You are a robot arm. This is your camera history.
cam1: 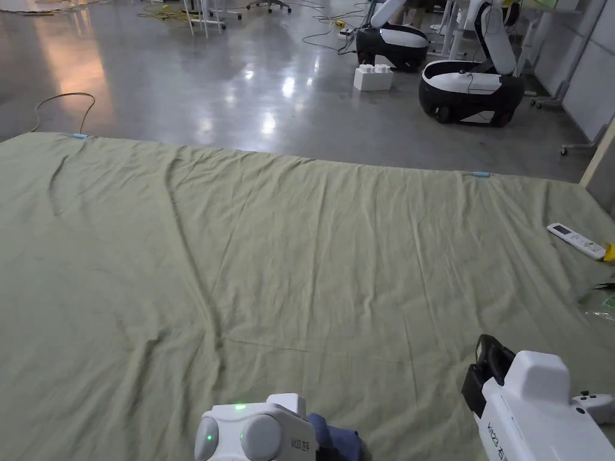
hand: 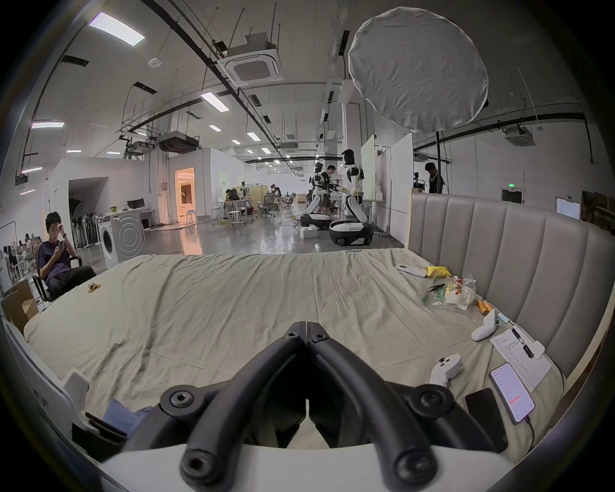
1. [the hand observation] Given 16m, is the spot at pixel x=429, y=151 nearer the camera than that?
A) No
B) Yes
B
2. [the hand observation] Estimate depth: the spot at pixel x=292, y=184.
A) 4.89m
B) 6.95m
B
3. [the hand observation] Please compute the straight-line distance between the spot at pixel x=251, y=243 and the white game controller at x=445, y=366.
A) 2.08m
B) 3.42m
B
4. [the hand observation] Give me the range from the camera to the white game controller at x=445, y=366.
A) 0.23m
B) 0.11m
A
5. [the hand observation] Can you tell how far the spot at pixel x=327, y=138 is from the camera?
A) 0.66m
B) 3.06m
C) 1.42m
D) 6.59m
D
